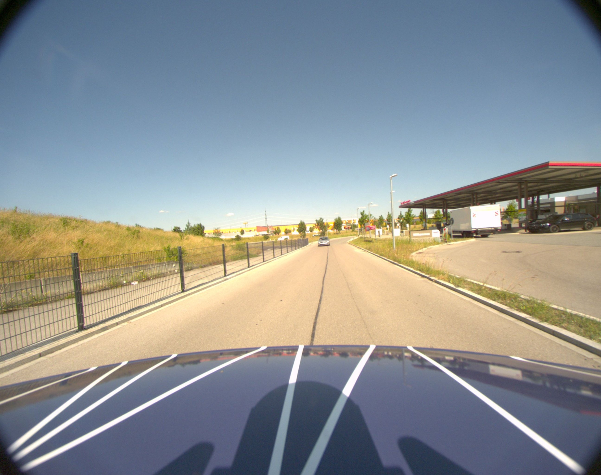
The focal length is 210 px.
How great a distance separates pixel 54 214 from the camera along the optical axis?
21.0 m

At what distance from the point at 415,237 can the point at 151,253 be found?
21.5 m

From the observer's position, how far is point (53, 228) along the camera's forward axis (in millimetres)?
15855

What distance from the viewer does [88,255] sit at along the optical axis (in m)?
12.5

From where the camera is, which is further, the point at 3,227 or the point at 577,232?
the point at 577,232

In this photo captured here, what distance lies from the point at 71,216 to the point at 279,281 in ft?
87.4

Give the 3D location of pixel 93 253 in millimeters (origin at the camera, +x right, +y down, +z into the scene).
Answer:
(-12462, 841, 12618)

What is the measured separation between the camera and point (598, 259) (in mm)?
8477

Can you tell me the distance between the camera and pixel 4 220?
47.3 feet

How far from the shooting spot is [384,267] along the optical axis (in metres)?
10.1

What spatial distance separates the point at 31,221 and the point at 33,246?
8.75 m

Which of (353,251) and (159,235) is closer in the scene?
(353,251)

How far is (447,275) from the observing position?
7.93 meters

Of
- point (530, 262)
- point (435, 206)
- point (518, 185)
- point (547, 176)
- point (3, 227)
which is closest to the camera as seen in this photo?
point (530, 262)

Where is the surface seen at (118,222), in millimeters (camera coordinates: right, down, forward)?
(-22072, -2092, 25438)

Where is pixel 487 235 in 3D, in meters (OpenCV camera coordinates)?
(17.67, -0.45, 20.03)

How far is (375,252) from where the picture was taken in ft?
50.9

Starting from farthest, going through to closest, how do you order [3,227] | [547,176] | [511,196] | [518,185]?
[511,196] > [518,185] > [547,176] > [3,227]

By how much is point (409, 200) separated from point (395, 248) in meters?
36.7

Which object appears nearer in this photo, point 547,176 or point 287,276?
point 287,276

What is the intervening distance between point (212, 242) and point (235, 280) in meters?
21.6

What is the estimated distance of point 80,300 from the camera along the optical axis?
728 centimetres

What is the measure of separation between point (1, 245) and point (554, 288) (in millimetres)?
22048
